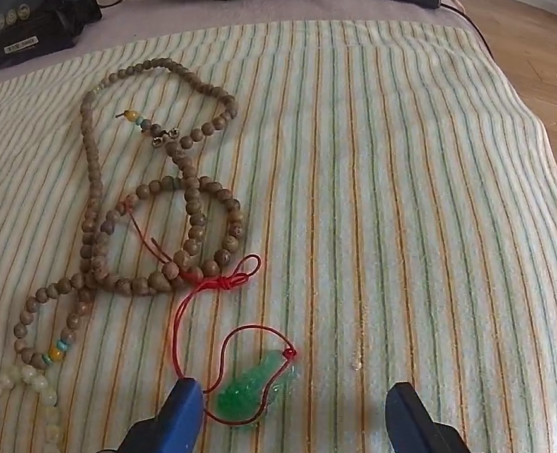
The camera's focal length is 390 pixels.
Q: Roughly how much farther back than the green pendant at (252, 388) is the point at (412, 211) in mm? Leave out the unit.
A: 39
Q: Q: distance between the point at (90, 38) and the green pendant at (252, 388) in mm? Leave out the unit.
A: 344
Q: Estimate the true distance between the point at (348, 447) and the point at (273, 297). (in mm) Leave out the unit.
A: 61
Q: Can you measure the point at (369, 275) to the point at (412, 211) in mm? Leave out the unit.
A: 38
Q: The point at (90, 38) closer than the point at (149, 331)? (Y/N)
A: N
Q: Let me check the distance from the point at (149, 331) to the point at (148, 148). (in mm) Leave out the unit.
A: 99
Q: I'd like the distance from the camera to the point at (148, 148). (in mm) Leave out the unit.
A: 193
